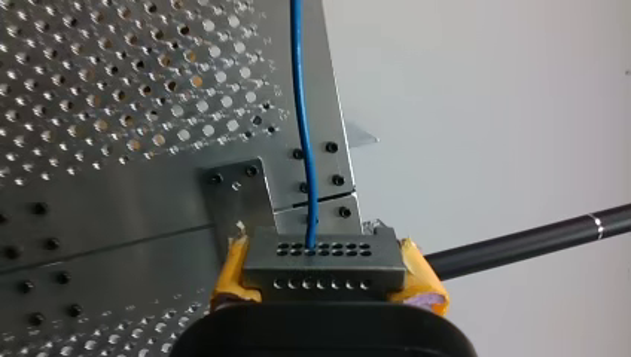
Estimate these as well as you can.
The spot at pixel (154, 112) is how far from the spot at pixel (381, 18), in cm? About 21.4cm
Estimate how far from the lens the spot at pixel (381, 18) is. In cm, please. About 40.2cm
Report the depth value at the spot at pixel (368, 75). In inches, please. About 16.4in
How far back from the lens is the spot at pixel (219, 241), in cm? About 38.7cm
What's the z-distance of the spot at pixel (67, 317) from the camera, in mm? About 380mm
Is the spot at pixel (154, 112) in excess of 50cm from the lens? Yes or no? No
